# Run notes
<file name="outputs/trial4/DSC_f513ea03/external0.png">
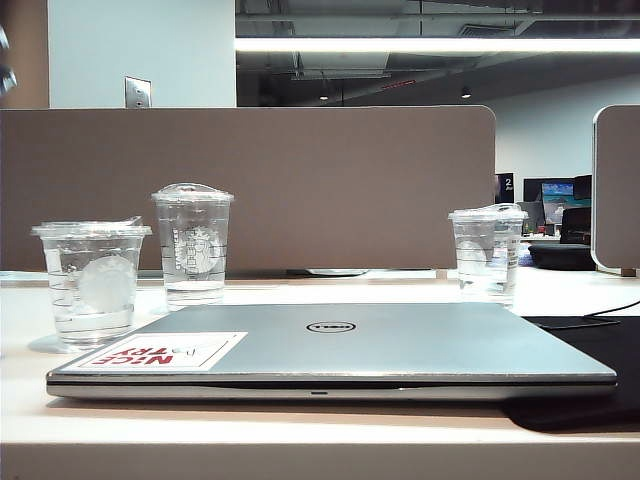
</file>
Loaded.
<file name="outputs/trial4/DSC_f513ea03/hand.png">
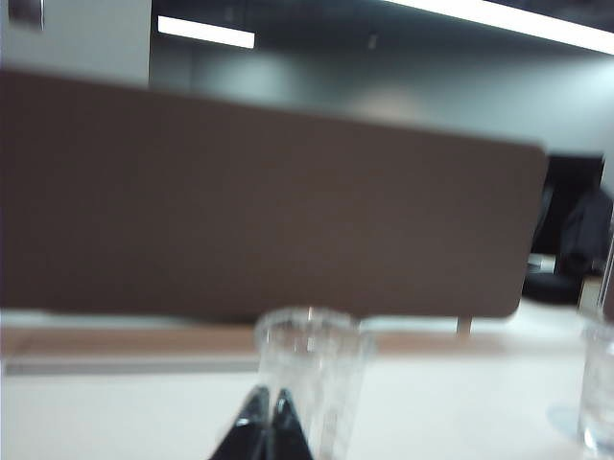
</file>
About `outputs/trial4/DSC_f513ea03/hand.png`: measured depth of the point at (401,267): 75 centimeters.
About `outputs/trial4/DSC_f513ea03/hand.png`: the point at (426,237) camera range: 75 centimeters.
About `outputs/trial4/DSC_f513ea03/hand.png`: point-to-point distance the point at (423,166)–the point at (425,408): 37 centimeters.
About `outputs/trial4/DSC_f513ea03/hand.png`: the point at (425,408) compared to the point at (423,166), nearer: The point at (425,408).
